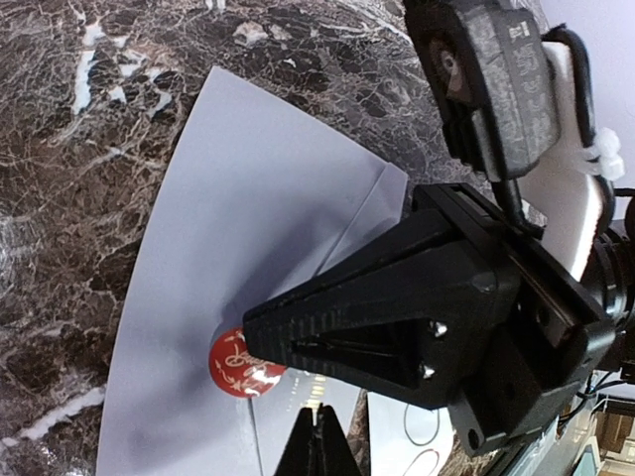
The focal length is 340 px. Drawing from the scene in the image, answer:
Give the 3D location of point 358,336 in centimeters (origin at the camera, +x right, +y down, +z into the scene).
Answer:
(1.9, 3.8, 12.7)

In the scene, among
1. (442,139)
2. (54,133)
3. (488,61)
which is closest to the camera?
(488,61)

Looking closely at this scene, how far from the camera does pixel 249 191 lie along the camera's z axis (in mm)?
126

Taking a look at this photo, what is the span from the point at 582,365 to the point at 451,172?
152 mm

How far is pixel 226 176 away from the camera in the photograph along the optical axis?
121 millimetres

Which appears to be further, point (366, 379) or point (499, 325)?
point (366, 379)

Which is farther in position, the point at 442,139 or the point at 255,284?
the point at 442,139

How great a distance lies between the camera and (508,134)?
68mm

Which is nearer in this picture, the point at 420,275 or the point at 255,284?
the point at 420,275

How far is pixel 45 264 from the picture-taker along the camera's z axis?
87 mm

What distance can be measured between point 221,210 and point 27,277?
0.07 meters

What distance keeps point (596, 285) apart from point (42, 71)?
0.711ft

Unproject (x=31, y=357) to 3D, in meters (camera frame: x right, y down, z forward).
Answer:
(-0.092, 0.039, 0.081)

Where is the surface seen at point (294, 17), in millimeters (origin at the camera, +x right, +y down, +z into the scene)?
(-7, -107, 140)

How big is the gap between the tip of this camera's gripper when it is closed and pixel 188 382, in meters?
0.05

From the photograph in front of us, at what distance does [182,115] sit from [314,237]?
0.07 meters

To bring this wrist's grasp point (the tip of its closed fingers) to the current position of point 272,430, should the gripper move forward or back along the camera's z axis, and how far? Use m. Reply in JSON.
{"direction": "forward", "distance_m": 0.033}

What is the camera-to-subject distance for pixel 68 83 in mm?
90

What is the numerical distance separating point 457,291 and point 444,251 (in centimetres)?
1.6

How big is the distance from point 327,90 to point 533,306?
0.12m

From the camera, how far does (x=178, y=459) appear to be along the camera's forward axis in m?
0.10

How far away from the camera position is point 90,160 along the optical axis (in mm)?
96

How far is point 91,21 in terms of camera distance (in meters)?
0.09

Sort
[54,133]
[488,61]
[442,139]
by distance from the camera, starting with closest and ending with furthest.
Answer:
[488,61] → [54,133] → [442,139]

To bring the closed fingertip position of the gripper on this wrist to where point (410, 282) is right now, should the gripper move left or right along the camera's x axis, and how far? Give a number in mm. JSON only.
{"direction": "right", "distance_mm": 27}

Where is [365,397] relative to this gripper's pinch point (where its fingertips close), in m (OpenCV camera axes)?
(0.025, 0.024, 0.061)

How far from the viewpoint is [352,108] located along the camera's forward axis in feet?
0.51
